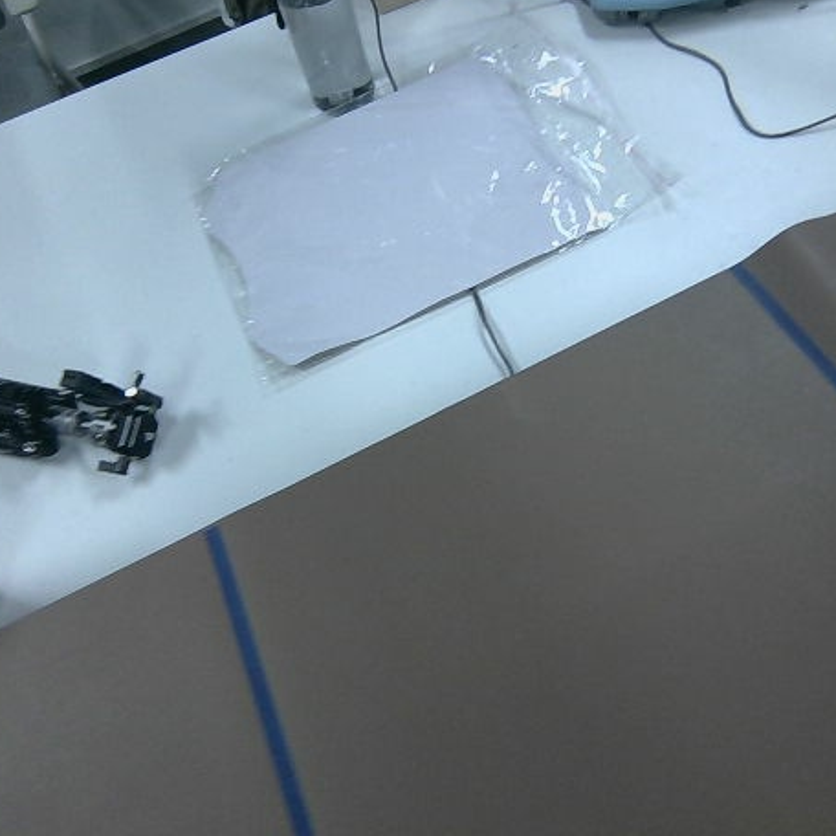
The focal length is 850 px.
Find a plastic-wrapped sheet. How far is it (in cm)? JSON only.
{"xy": [428, 193], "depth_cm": 83.9}
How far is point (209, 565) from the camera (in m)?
0.543
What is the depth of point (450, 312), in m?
0.762
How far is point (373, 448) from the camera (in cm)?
57.6
